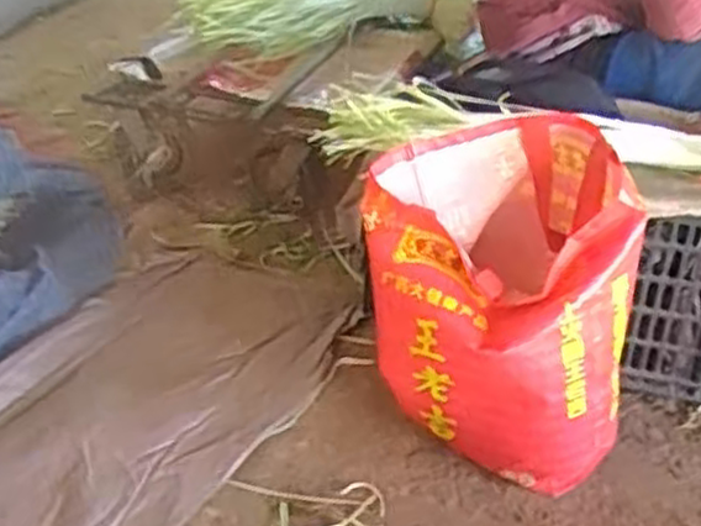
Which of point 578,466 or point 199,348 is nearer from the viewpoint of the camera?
point 578,466

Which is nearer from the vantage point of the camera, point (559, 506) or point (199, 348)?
point (559, 506)

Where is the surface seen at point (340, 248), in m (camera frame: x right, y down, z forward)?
(-0.018, -0.024, 1.548)

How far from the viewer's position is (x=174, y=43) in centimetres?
161.7

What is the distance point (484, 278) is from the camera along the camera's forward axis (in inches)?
40.07

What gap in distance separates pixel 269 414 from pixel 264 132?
59.3 cm

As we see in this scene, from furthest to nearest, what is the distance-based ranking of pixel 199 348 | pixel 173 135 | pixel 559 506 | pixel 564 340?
pixel 173 135 → pixel 199 348 → pixel 559 506 → pixel 564 340

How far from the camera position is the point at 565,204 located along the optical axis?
1105mm

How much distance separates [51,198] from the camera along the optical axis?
4.993 feet

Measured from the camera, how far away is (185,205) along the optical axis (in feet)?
5.498

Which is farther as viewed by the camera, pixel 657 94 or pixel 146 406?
pixel 657 94

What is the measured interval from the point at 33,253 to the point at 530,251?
0.745 meters

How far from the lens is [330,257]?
1537 millimetres

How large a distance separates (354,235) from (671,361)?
0.473m

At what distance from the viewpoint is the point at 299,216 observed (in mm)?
1639

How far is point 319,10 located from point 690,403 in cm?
111.6

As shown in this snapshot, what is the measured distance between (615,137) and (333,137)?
0.386 meters

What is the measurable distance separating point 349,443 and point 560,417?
269mm

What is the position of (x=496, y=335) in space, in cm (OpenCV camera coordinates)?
(16.1, 7.9, 100.6)

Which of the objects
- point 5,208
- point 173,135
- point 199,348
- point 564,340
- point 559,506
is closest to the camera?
point 564,340

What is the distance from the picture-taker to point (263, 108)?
161.0 cm

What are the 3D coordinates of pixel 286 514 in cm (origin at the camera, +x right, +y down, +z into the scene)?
(-7.3, 28.7, 105.1)

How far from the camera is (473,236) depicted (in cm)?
115.5
